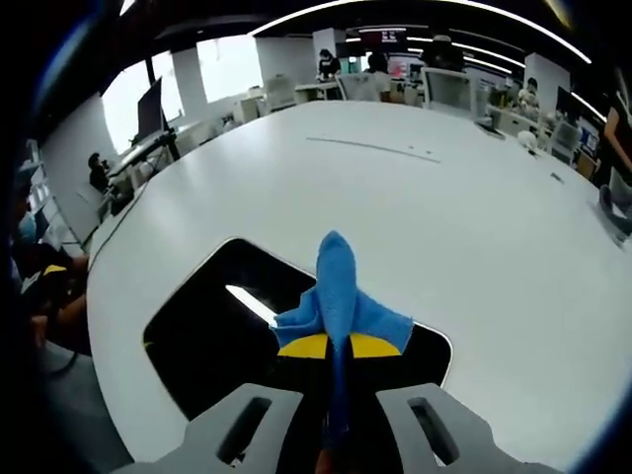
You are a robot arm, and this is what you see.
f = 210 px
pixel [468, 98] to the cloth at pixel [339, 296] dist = 67in
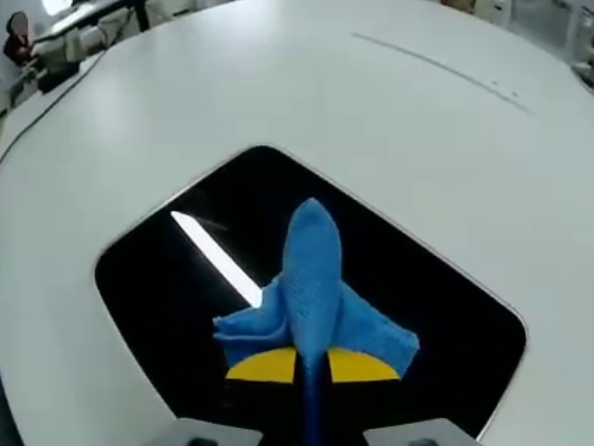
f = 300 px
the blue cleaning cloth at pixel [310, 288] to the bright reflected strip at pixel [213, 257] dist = 3in
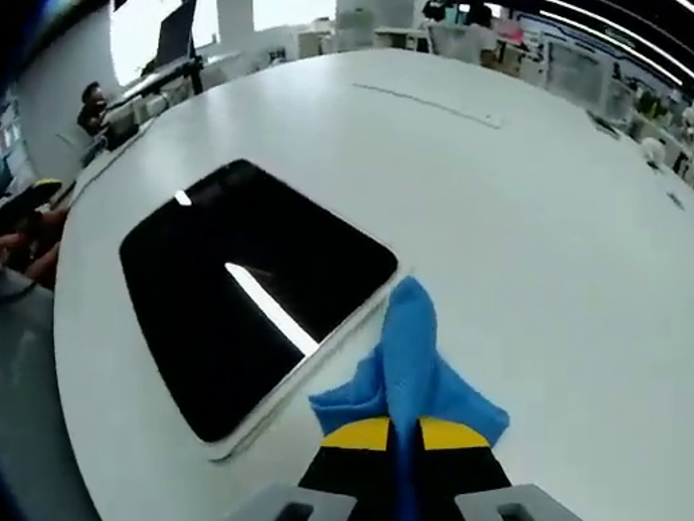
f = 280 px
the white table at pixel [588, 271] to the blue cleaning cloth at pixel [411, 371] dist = 7in
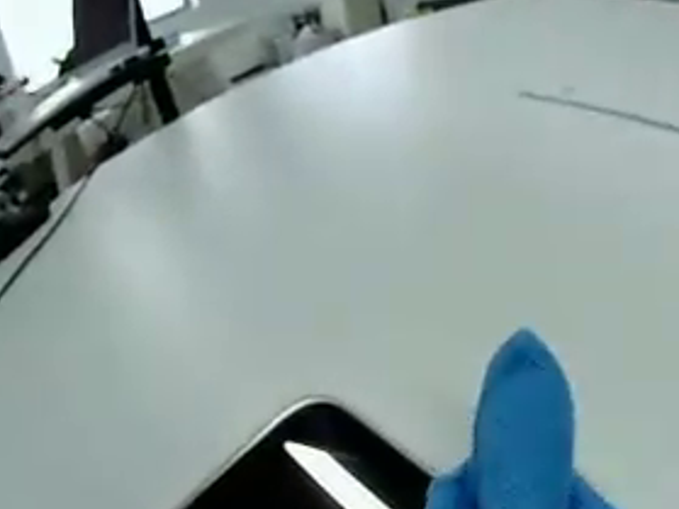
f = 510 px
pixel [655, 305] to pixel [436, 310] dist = 4in
